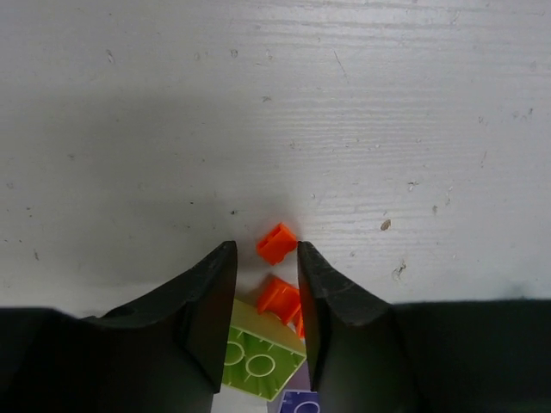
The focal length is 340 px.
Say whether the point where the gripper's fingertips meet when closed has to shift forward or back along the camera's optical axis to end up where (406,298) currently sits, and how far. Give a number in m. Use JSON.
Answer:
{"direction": "forward", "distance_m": 0.024}

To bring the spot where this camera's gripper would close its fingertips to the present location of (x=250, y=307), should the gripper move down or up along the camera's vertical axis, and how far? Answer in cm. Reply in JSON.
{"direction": "down", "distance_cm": 2.8}

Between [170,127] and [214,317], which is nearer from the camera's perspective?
[214,317]

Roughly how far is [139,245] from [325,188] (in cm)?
8.4

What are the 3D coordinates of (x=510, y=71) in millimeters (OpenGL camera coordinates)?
(97, 58, -138)

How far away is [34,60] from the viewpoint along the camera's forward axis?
0.12m

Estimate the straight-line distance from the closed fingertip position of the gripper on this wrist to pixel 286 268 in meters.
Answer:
0.02

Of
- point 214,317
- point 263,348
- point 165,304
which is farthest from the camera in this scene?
point 263,348

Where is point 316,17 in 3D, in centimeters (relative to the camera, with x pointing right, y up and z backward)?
(1.4, 7.1, -12.2)

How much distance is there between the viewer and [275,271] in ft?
0.52

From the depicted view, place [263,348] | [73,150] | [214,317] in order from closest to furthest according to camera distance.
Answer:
[214,317] < [73,150] < [263,348]

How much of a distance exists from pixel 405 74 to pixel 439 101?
0.02 m

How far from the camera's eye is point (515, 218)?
0.16 meters

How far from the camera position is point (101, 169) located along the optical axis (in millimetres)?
131

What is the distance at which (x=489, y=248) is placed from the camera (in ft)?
0.55

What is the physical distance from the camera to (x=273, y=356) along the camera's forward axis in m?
0.15

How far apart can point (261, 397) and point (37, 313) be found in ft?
0.47

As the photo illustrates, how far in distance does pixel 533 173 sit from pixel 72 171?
0.20 meters

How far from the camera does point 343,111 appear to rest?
0.14 metres

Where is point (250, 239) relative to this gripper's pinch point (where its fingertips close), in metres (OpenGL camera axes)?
(-0.007, 0.004, -0.001)

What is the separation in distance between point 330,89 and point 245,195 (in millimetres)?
54

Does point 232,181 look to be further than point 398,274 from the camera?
No

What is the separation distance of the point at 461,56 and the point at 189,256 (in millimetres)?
140

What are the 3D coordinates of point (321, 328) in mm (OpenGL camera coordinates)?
(8, -22, -64)

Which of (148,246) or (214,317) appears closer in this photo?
(214,317)

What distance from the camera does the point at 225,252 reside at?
12.7 centimetres

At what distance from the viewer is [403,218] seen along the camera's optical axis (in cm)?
15.6
